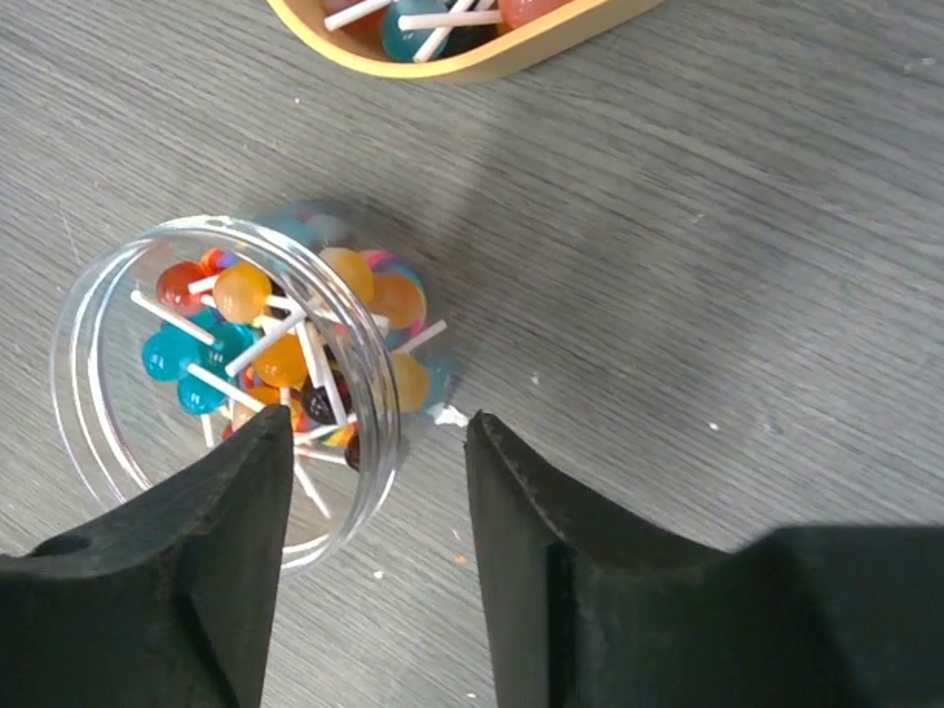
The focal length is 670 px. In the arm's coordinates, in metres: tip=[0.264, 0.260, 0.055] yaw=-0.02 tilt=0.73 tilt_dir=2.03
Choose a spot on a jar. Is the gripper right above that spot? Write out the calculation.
Jar: at (133, 438)
Spot straight below the gripper: (377, 427)
Offset right in the image ≈ -0.116 m
Offset up in the image ≈ -0.037 m
Image right, in the arm's axes = (cos(yaw), sin(yaw)) = (cos(-0.02), sin(-0.02)) = (1.000, -0.020)
Image up, in the arm's axes = (-sin(yaw), cos(yaw)) = (0.020, 1.000)
Move = offset right * image right + offset up * image up = -0.116 * (1.000, -0.020) + (-0.037) * (0.020, 1.000) = (-0.117, -0.035) m
Target = tip + move = (0.264, 0.260) + (-0.117, -0.035) = (0.147, 0.225) m
Length of the move = sqrt((-0.117)^2 + (-0.035)^2) = 0.122 m
Lined up (within 0.02 m)? 0.122 >= 0.02, so no
